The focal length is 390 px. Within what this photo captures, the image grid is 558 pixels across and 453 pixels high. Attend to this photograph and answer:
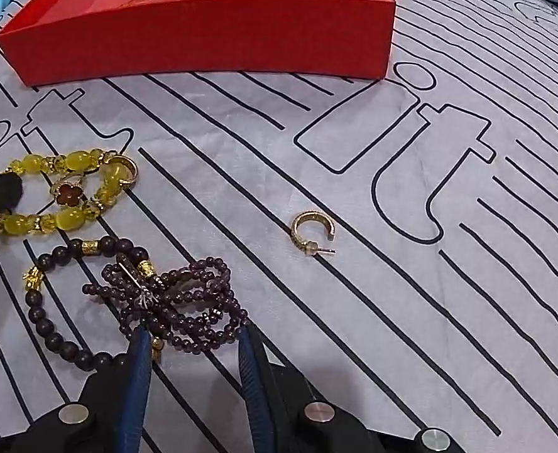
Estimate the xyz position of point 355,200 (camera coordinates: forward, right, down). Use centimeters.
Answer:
(16.4, 3.3, -1.1)

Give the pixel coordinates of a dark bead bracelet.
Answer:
(47, 326)

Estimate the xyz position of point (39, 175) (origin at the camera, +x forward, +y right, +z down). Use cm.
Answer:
(17.9, -12.6, -2.9)

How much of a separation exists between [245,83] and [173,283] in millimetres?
121

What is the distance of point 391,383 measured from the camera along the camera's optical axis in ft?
0.411

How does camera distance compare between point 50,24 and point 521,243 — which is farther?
point 50,24

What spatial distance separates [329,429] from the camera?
72 millimetres

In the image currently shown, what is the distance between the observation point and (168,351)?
13.2 cm

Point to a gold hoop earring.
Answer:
(310, 231)

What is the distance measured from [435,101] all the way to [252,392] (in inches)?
6.96

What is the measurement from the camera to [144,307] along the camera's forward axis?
13.3cm

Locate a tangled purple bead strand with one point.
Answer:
(193, 305)

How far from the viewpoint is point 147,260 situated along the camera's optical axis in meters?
0.148

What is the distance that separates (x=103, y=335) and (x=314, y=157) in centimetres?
11.9

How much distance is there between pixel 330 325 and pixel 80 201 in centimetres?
12.7

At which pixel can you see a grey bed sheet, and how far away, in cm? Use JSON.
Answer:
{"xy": [444, 324], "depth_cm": 13.5}

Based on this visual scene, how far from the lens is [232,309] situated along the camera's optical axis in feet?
0.445

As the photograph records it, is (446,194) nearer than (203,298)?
No

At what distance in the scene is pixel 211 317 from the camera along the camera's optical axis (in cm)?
13.6

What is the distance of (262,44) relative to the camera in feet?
0.624
